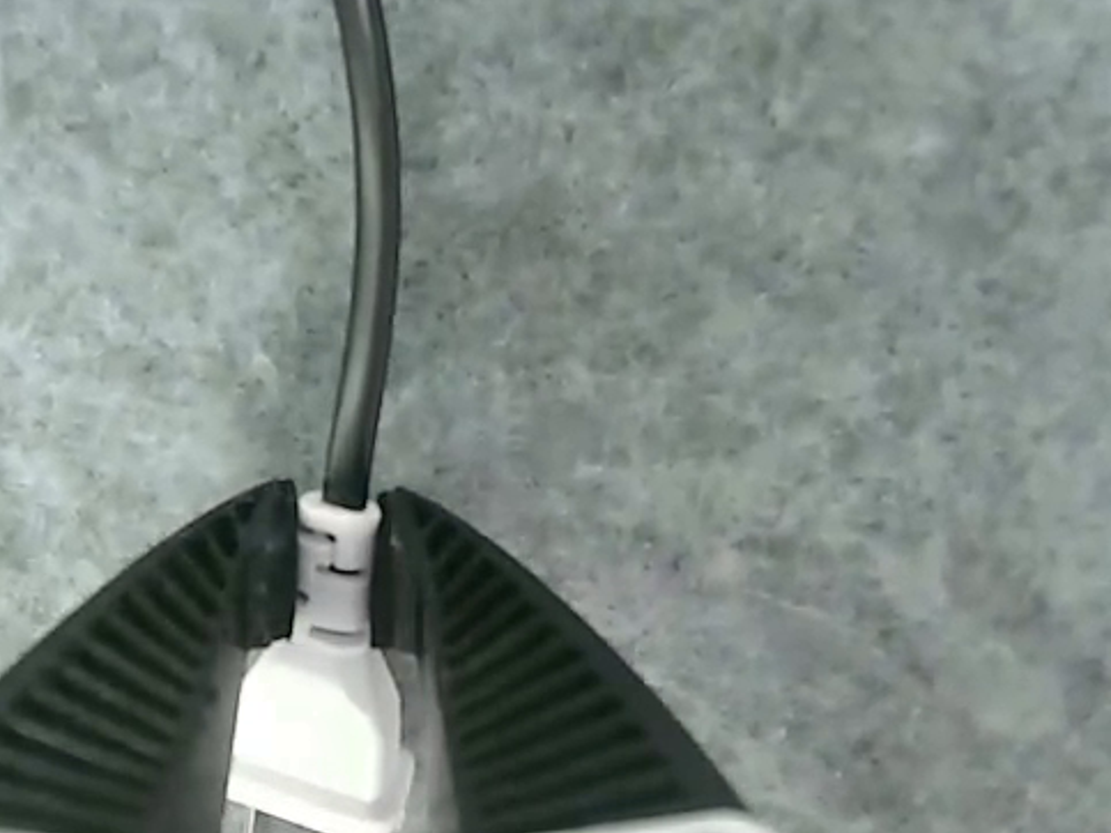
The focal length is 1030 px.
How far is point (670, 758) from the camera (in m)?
0.084
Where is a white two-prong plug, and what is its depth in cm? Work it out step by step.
Location: (323, 765)
Opposite edges: (311, 828), (365, 506)
Size in the image = √((365 - 311)² + (828 - 506)²) = 326 px
Real size ≈ 4.0 cm
Depth = focal length · real size / size in the image = 1030 · 4.0 / 326 = 12.6 cm
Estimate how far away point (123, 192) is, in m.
0.122
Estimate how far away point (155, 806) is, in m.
0.079
